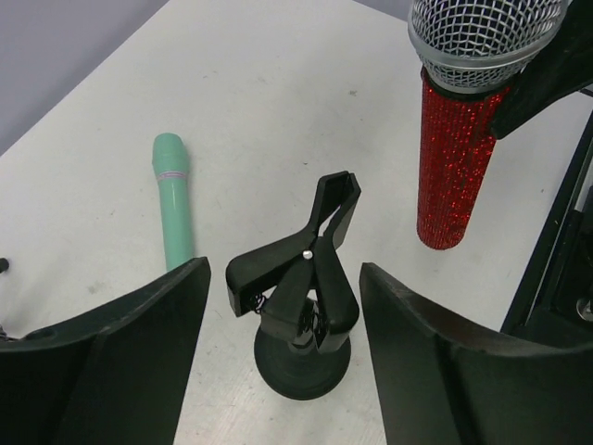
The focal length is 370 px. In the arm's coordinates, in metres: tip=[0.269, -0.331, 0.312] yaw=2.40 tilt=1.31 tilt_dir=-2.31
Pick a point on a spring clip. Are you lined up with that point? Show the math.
Spring clip: pixel (306, 260)
Going straight down, the gripper lands at: (282, 268)
Gap right in the image: about 0.009 m
Gap up in the image: about 0.000 m
Image right, in the arm's axes = (cos(yaw), sin(yaw)) = (cos(2.40), sin(2.40)) = (-0.737, 0.675)
Image up, in the arm's axes = (-sin(yaw), cos(yaw)) = (-0.675, -0.737)
Move = gap right * image right + gap up * image up = 0.009 * (-0.737, 0.675) + 0.000 * (-0.675, -0.737) = (-0.007, 0.006) m
Target = tip + move = (0.269, -0.331) + (-0.007, 0.006) = (0.262, -0.325) m
Length of the move = sqrt((-0.007)^2 + 0.006^2) = 0.009 m
Lined up (within 0.02 m)? 0.009 < 0.02, so yes
